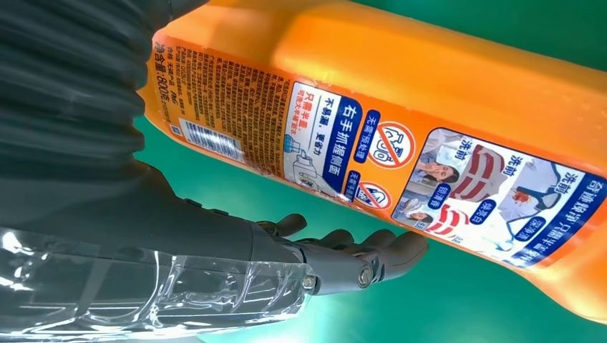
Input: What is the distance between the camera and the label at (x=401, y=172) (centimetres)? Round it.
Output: I'd say 11 centimetres.
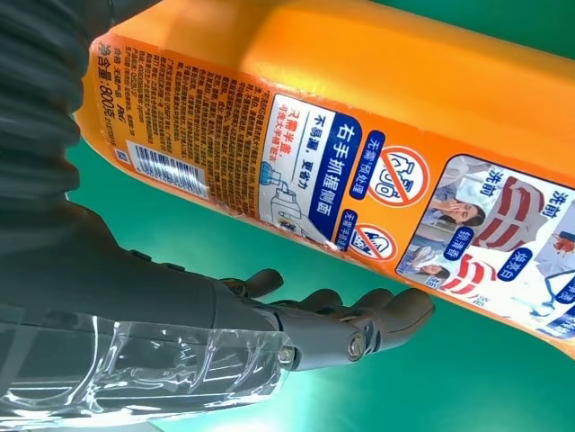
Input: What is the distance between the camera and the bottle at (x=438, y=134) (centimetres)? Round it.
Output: I'd say 10 centimetres.
